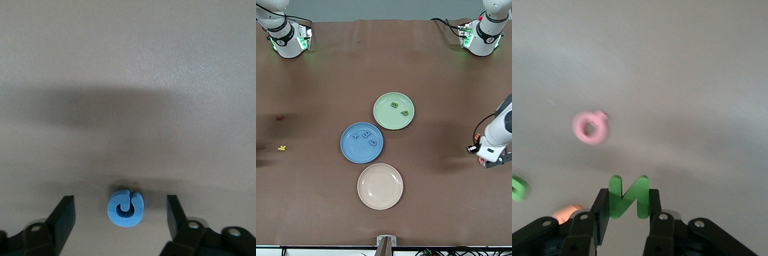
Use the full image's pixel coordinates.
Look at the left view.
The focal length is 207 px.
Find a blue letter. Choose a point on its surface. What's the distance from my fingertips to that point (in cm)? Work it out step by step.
Where the fingertips would meet: at (120, 204), depth ≈ 16.4 cm
Blue letter: at (124, 208), depth ≈ 17.5 cm
Ahead = object depth - fingertip depth = 17.5 - 16.4 = 1.1 cm
Right of the fingertips ≈ 0.3 cm
Down from the fingertips ≈ 0.8 cm
Total distance = √(ahead² + right² + down²) = √(1.1² + 0.3² + 0.8²) = 1.4 cm
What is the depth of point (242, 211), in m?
0.177
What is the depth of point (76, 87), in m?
0.166
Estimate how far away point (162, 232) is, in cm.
18.5
